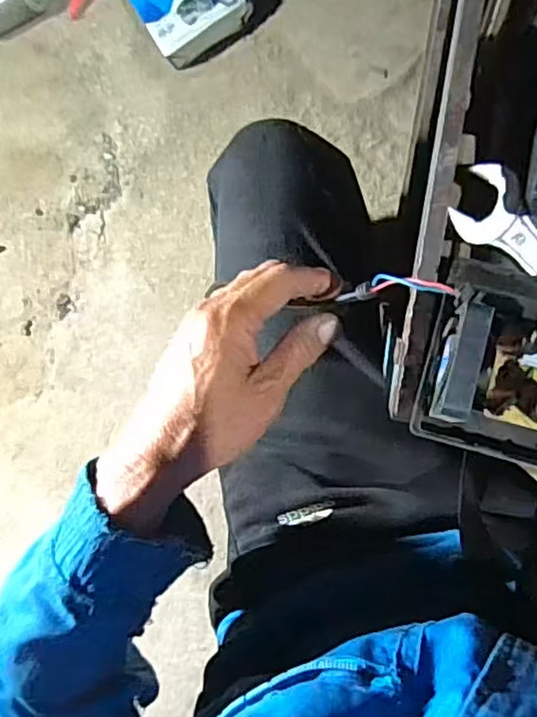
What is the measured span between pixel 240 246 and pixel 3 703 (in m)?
0.345

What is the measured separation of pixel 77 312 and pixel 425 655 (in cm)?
94.7

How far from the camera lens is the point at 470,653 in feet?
0.962

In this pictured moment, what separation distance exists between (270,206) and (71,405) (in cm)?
74.7

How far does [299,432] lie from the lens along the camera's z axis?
487 millimetres

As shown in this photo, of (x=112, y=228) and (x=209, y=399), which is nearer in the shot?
(x=209, y=399)

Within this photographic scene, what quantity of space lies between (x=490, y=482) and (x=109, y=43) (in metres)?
0.964

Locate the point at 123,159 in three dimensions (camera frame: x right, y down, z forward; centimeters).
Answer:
(-24.5, -33.8, 109.8)

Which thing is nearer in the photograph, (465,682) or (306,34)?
(465,682)

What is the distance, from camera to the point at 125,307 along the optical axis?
3.632 ft

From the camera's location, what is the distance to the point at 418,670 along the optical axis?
11.80 inches

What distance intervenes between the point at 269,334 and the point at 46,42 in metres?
0.993

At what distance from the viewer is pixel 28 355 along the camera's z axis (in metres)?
1.167

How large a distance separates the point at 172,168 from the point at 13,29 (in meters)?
0.361

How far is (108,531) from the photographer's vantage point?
0.336m

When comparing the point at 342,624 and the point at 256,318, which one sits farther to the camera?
the point at 342,624

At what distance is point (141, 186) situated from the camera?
109.6 centimetres

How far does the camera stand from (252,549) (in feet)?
1.592

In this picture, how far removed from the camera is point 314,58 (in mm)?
1027

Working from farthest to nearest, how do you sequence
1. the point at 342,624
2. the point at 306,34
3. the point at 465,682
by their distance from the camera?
1. the point at 306,34
2. the point at 342,624
3. the point at 465,682

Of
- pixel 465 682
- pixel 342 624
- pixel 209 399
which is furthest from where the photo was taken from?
pixel 342 624

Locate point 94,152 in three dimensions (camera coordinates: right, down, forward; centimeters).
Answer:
(-29.7, -35.2, 110.7)

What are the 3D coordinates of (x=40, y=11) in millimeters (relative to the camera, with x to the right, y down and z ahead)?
(-380, -579, 1084)
